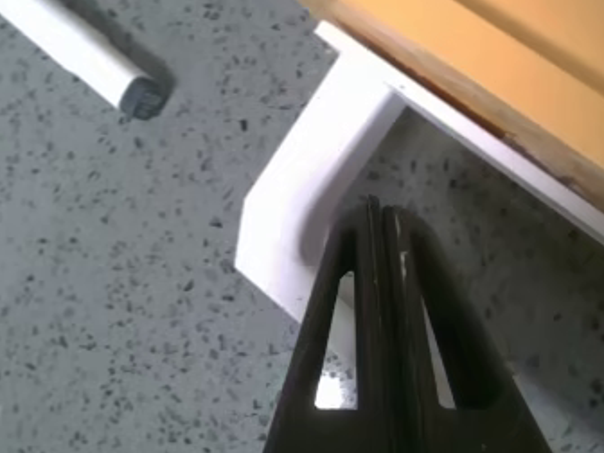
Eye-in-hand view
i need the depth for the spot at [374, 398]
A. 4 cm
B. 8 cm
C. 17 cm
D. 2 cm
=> B. 8 cm
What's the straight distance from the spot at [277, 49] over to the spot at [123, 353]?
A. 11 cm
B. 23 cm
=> A. 11 cm
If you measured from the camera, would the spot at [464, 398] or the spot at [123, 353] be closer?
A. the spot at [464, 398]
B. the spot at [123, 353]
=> A. the spot at [464, 398]
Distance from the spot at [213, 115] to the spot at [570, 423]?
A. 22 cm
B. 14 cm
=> B. 14 cm
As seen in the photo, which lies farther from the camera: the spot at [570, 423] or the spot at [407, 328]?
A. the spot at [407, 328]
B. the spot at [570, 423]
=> B. the spot at [570, 423]
